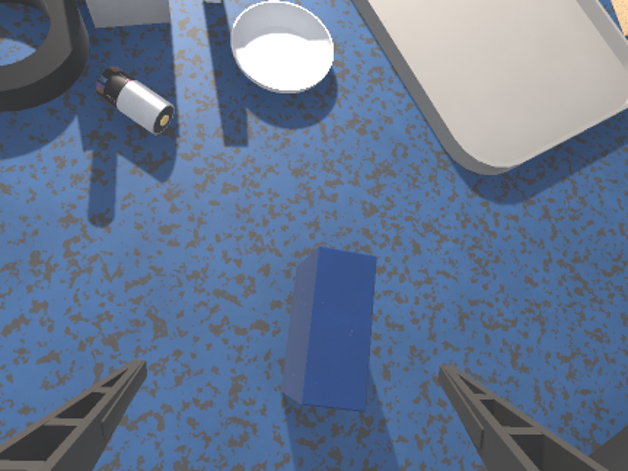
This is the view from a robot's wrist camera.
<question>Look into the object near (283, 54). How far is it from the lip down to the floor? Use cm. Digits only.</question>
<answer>1.4</answer>
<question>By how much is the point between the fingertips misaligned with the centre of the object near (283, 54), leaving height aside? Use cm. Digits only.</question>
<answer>24.9</answer>
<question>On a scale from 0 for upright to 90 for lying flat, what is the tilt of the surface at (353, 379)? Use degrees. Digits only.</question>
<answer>90</answer>
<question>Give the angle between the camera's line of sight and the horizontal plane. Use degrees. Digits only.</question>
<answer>69</answer>
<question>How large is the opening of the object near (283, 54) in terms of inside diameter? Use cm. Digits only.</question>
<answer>8.4</answer>
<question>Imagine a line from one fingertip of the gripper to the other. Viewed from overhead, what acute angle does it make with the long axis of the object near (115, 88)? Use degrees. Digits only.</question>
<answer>32</answer>
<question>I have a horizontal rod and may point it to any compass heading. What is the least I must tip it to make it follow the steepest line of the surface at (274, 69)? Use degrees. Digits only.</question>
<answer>0</answer>
